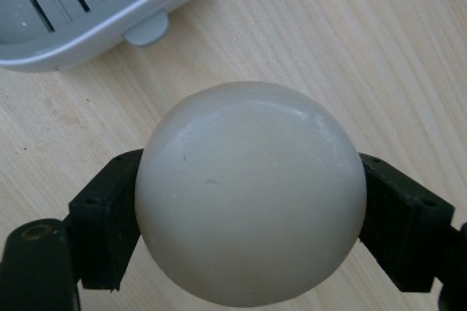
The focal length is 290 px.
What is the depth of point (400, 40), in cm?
17.9
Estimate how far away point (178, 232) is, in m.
0.077
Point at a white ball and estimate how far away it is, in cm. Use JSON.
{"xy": [251, 184], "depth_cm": 7.3}
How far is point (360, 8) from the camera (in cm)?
17.4
